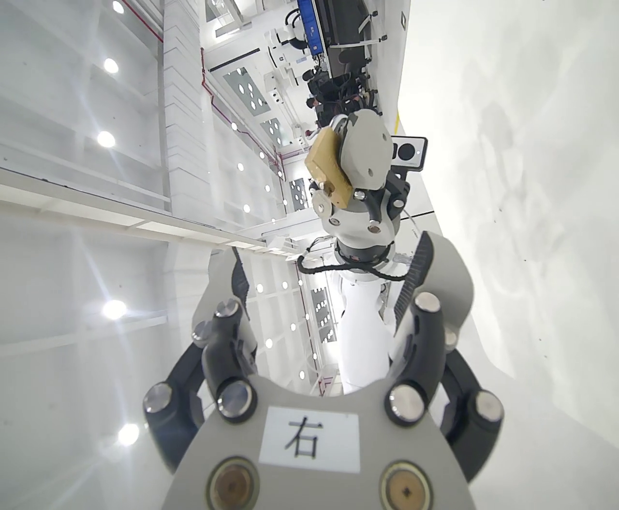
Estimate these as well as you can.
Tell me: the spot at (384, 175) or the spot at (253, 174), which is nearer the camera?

the spot at (384, 175)

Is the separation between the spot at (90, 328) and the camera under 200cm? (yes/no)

no

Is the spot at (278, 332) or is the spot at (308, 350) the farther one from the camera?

the spot at (308, 350)

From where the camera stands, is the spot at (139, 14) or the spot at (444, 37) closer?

the spot at (444, 37)

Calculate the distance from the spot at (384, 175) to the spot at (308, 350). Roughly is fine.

approx. 725cm

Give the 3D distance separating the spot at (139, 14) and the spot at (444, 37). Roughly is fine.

approx. 654cm

